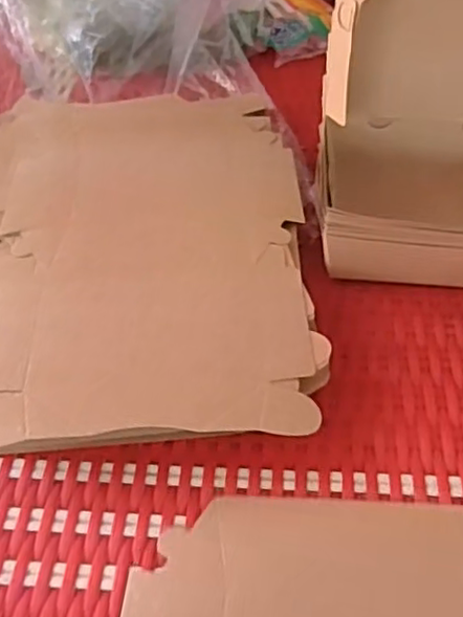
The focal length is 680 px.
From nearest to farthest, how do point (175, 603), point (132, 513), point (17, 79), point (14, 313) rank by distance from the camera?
1. point (175, 603)
2. point (132, 513)
3. point (14, 313)
4. point (17, 79)

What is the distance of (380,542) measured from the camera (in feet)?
1.196

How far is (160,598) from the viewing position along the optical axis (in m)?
0.350

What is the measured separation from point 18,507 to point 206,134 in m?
0.316

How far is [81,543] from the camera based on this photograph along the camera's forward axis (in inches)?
14.75

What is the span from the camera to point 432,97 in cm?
45.1

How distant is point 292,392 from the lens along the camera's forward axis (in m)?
0.398

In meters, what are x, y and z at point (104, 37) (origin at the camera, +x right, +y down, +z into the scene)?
(-0.124, -0.264, 0.635)

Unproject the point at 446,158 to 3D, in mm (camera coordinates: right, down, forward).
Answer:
(155, -108, 477)

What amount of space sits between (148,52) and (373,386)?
422 mm

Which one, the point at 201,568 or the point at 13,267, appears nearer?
the point at 201,568

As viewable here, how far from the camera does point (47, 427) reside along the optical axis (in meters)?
0.382

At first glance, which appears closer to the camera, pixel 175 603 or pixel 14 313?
pixel 175 603

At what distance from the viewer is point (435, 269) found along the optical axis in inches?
18.14

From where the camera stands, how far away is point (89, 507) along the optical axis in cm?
38.7

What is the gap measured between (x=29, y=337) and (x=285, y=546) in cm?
19.3

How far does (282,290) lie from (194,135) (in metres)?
0.180

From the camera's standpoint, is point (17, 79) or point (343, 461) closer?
point (343, 461)

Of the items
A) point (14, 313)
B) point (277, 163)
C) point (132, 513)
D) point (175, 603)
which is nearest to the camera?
point (175, 603)

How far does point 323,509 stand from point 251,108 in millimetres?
352

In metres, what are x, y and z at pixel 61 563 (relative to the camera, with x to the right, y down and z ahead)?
(-0.089, 0.131, 0.368)

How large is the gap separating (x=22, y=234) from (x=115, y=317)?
11.0 centimetres

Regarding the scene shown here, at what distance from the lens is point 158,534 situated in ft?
1.233
